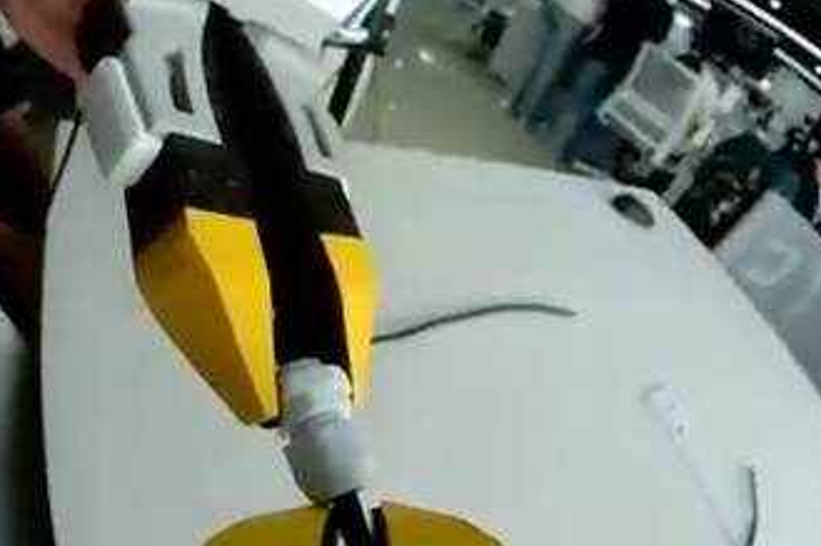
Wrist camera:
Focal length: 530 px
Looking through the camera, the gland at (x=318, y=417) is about 11.3 cm away.
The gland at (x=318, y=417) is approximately 1.6 cm in width.
